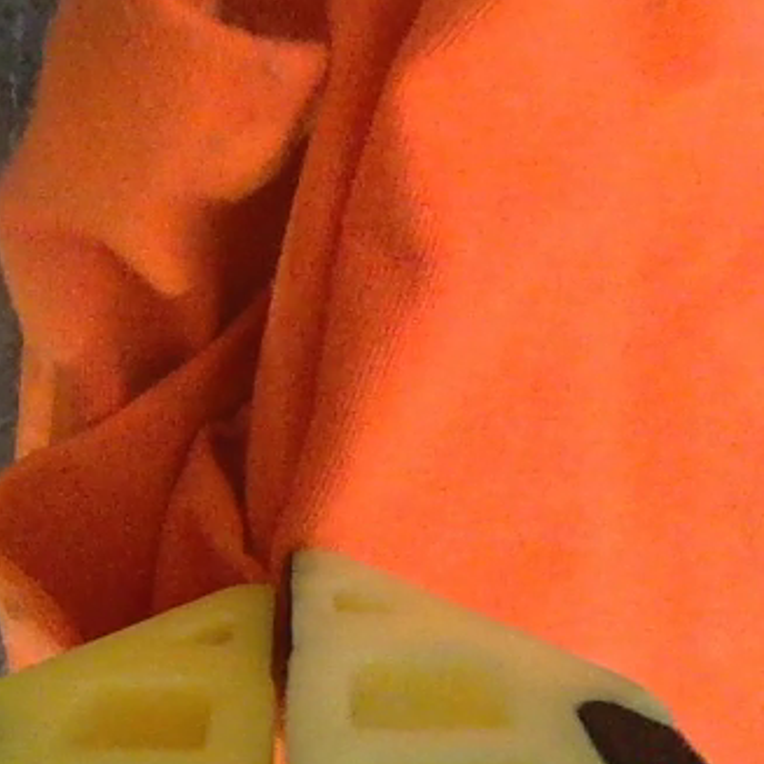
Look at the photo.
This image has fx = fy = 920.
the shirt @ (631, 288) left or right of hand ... Right
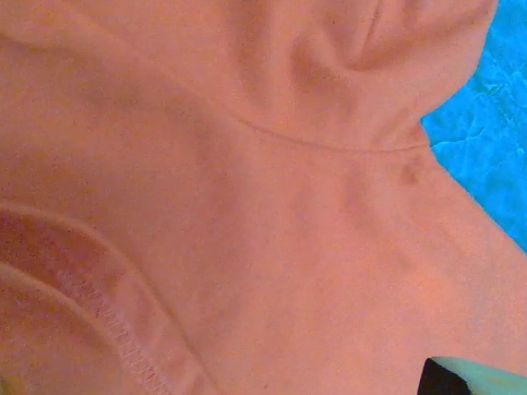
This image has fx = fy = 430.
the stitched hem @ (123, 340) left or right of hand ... Left
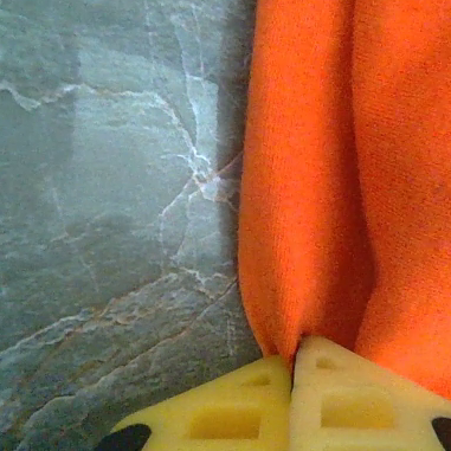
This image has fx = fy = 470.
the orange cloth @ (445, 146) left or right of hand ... Right
